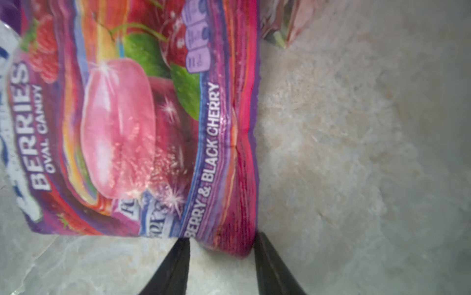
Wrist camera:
In the tool frame, the up-or-down offset from the tool line to the bag at x=130, y=81 is 80mm up.
To be level with the bag at x=130, y=81, the gripper must still advance 10mm.
The left/right displacement of the bag at x=130, y=81 relative to the tool tip is 36mm left.
